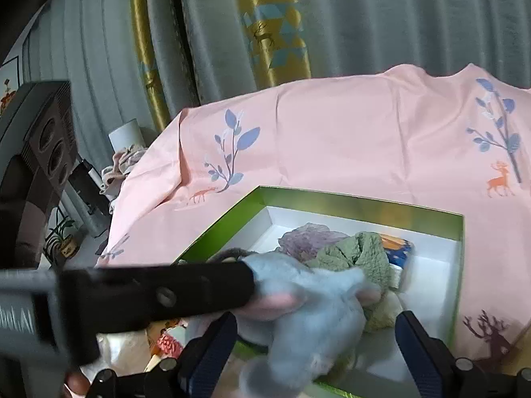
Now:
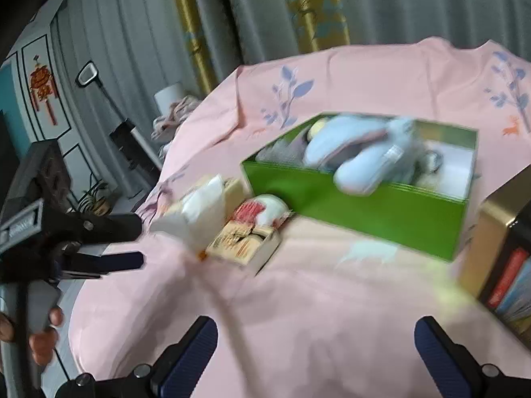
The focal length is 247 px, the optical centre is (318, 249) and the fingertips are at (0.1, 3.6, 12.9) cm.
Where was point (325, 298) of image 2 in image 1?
out of view
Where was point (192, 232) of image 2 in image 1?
[116, 368]
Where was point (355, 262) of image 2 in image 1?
out of view
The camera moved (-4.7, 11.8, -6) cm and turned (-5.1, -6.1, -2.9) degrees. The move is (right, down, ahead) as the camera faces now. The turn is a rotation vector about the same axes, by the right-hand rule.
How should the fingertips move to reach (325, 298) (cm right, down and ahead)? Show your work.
Match in image 1: out of view, so can't triangulate
Depth ~ 21.0 cm
Right of the camera = (x - centre x) * depth / focal length = (325 - 318) * 21.0 / 247 = 0.6 cm
Down from the camera = (y - centre y) * depth / focal length = (298 - 249) * 21.0 / 247 = 4.2 cm
From the fingertips = (right, down, depth) - fingertips = (0.6, 4.2, 21.0) - (0.1, 3.6, 12.9) = (0.5, 0.6, 8.1) cm
Between the fingers? no
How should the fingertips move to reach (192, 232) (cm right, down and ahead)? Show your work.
Match in image 1: (116, 368)
Lens distortion: too large to triangulate
Depth ~ 25.3 cm
Right of the camera ~ -14.3 cm
Down from the camera ~ -2.0 cm
From the fingertips = (right, down, depth) - fingertips = (-14.3, -2.0, 25.3) - (0.1, 3.6, 12.9) = (-14.4, -5.6, 12.4) cm
Between the fingers? no
